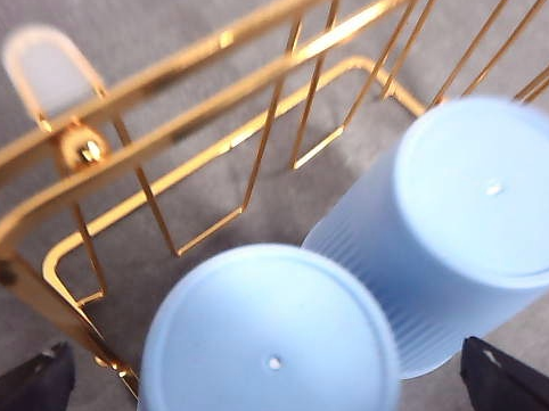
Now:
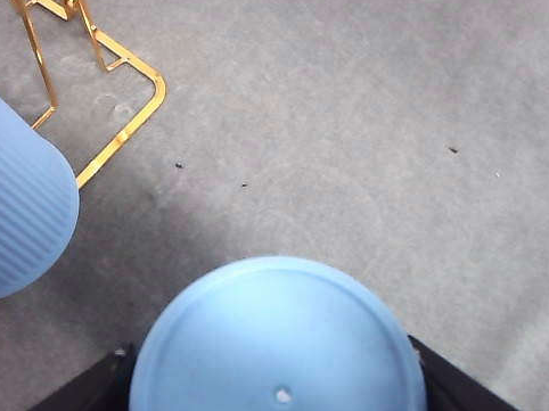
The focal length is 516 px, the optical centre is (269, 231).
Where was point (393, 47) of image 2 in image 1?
out of view
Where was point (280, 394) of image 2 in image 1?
moved
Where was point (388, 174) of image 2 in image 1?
out of view
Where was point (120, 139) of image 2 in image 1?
hidden
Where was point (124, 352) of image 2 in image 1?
on the gripper
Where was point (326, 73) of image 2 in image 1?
out of view
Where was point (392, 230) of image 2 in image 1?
out of view
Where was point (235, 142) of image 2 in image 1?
out of view
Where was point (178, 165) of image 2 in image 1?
hidden
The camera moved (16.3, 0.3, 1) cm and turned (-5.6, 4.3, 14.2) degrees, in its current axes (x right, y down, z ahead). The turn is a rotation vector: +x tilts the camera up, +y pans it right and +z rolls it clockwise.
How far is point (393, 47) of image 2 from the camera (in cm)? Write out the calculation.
Match in image 1: out of view, so can't triangulate
Depth by eye ≈ 33.5 cm
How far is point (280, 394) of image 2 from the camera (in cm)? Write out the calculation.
Match in image 1: it moved, so can't triangulate
Depth by eye ≈ 10.0 cm
